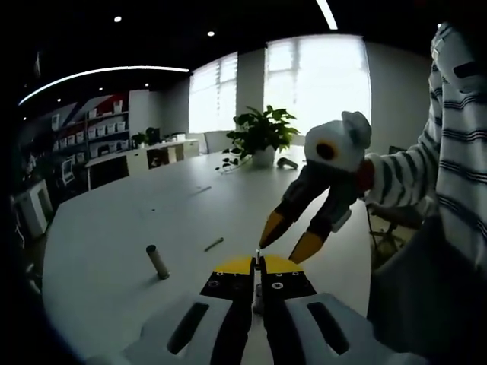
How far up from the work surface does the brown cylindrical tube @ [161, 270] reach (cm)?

6.5

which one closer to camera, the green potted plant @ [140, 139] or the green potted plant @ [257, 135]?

green potted plant @ [257, 135]

